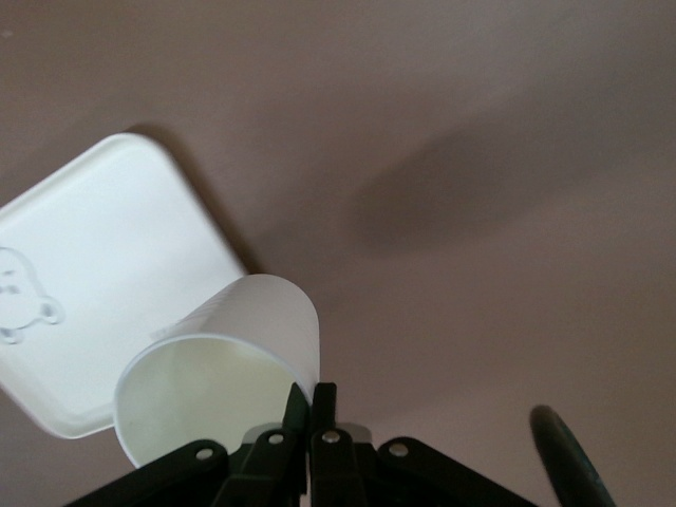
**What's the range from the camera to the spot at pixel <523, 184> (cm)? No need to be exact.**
26

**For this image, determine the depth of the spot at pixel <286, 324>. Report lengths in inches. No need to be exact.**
6

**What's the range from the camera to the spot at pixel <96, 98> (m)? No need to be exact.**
0.28

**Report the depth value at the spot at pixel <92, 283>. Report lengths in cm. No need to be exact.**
34

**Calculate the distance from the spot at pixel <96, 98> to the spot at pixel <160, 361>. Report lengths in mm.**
214

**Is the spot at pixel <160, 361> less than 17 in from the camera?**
yes

